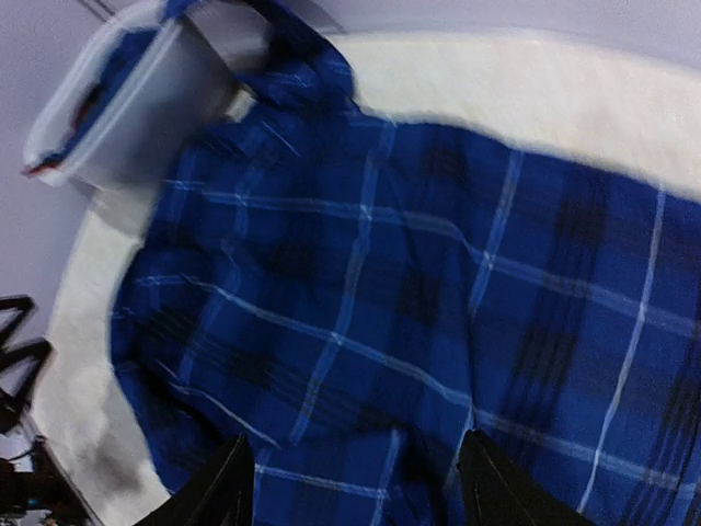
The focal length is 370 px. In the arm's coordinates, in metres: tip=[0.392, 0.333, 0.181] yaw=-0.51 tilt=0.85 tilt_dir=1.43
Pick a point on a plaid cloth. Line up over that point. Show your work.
Plaid cloth: pixel (356, 289)
Spot straight below the gripper: (445, 412)
Error right in the image ≈ -0.062 m
Error up in the image ≈ 0.094 m
Image right, in the arm's axes = (cos(yaw), sin(yaw)) = (cos(-0.51), sin(-0.51)) = (0.873, -0.488)
Image up, in the arm's axes = (-sin(yaw), cos(yaw)) = (0.488, 0.873)
Move = error right × image right + error up × image up = -0.062 × (0.873, -0.488) + 0.094 × (0.488, 0.873) = (-0.008, 0.112) m
Target = tip + move = (0.392, 0.333) + (-0.008, 0.112) = (0.384, 0.445) m
Length of the move = √((-0.008)² + 0.112²) = 0.112 m
Lined up to begin with (within 0.02 m)? 0.112 ≥ 0.02, so no
